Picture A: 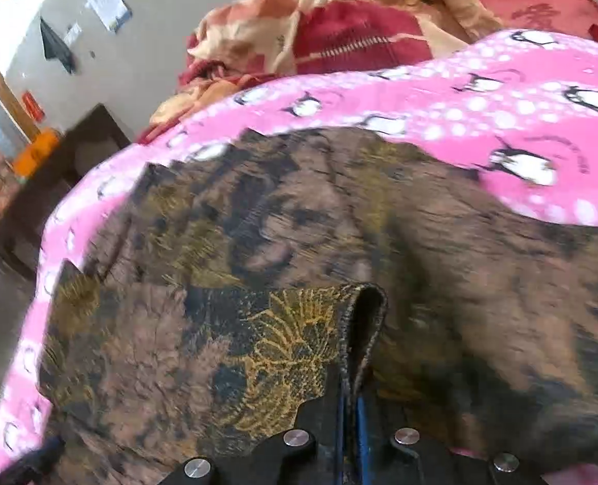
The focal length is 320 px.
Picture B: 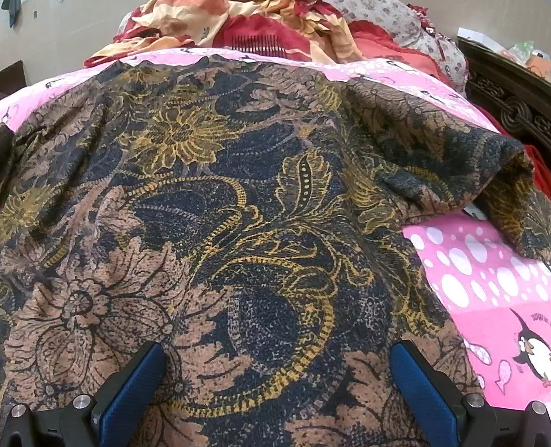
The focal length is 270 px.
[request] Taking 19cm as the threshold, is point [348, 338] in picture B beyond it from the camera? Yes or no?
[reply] no
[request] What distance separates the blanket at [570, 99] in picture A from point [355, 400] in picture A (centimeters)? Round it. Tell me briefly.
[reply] Straight line: 26cm.
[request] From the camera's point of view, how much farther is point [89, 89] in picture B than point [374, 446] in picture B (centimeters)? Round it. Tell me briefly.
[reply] 17cm.
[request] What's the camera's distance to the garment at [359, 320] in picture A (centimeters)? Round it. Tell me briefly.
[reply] Somewhere near 12cm.
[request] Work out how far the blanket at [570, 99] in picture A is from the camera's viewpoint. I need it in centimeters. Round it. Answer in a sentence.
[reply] It's about 16cm away.
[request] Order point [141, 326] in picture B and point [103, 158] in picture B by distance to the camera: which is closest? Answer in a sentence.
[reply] Point [141, 326] in picture B is nearer.
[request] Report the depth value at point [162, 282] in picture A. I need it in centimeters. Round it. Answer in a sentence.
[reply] I'd say 25cm.
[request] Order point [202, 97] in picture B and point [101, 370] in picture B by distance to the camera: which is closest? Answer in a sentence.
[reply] It looks like point [101, 370] in picture B is nearer.
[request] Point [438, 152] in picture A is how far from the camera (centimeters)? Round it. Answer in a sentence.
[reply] That's 20cm.
